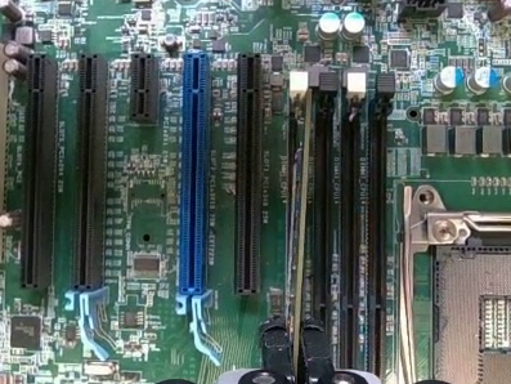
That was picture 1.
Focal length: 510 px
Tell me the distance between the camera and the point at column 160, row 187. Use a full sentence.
The photo places the point at column 160, row 187 at a depth of 19.8 centimeters.
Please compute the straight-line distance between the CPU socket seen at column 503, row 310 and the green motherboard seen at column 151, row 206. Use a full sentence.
Between the CPU socket seen at column 503, row 310 and the green motherboard seen at column 151, row 206, the distance is 13.9 centimeters.
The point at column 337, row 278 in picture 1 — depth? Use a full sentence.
Seen from the camera, the point at column 337, row 278 in picture 1 lies at a depth of 19.0 centimeters.
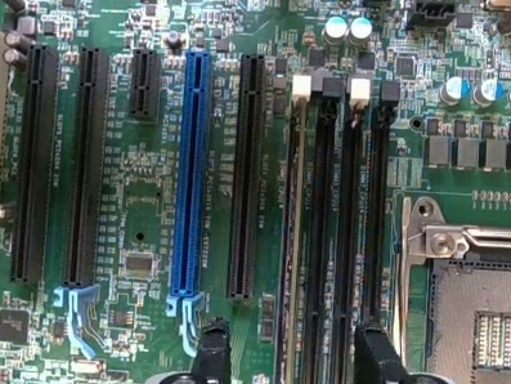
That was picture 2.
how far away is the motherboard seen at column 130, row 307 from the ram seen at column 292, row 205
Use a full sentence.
The motherboard seen at column 130, row 307 lies at a distance from the ram seen at column 292, row 205 of about 7.3 centimeters.
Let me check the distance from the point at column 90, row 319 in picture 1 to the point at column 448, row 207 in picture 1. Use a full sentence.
The direct distance between the point at column 90, row 319 in picture 1 and the point at column 448, row 207 in picture 1 works out to 13.9 centimeters.
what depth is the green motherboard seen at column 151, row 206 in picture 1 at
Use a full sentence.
The scene depth at the green motherboard seen at column 151, row 206 in picture 1 is 19.7 centimeters.
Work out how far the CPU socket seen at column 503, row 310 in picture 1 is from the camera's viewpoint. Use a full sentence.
The camera sees the CPU socket seen at column 503, row 310 in picture 1 at a depth of 18.8 centimeters.
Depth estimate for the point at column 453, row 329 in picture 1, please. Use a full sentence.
Seen from the camera, the point at column 453, row 329 in picture 1 lies at a depth of 18.8 centimeters.
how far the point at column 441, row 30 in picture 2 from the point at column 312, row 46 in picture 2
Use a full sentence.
The distance from the point at column 441, row 30 in picture 2 to the point at column 312, row 46 in picture 2 is 5.0 centimeters.
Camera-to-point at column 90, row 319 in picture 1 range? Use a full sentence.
The distance between the camera and the point at column 90, row 319 in picture 1 comes out to 18.2 centimeters.
